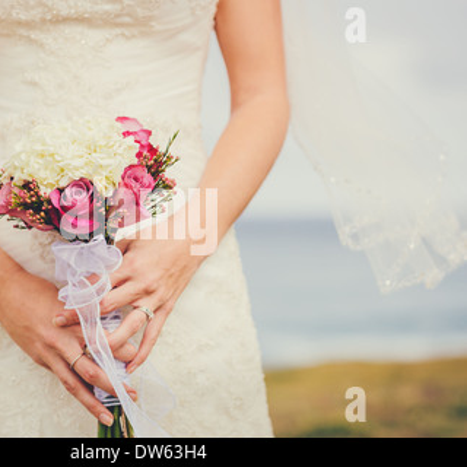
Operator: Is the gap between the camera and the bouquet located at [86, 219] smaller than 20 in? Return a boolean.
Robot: False
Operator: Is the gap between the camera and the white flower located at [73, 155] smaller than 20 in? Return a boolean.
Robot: False
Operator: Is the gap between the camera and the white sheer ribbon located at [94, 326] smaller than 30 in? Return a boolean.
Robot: False
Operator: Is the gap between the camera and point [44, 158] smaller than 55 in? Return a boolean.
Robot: True
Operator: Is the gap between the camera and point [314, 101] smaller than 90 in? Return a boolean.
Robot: True
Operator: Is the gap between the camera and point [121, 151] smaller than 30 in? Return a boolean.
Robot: False
